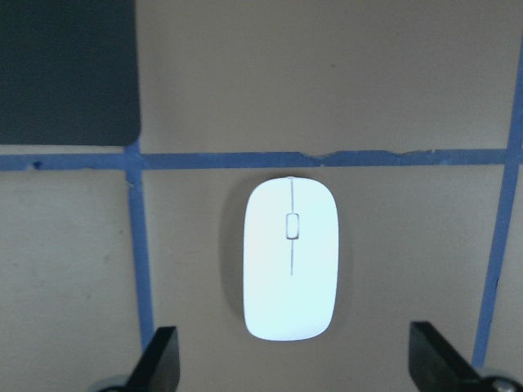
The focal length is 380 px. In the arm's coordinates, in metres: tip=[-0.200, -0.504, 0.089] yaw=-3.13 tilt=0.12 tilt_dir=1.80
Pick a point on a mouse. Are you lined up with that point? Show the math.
Mouse: pixel (291, 270)
Going straight down, the gripper lands at: (280, 270)
Gap right in the picture ≈ 0.006 m
Gap up in the picture ≈ -0.001 m
Picture right, in the arm's axes = (cos(yaw), sin(yaw)) = (cos(-3.13), sin(-3.13)) = (-1.000, -0.012)
Picture up, in the arm's axes = (-sin(yaw), cos(yaw)) = (0.012, -1.000)
Move = gap right · picture right + gap up · picture up = 0.006 · (-1.000, -0.012) + (-0.001) · (0.012, -1.000) = (-0.006, 0.001) m
New position = tip + move = (-0.200, -0.504) + (-0.006, 0.001) = (-0.206, -0.503) m
Length of the move = √((-0.006)² + 0.001²) = 0.006 m
Lined up (within 0.02 m)? 0.006 < 0.02, so yes
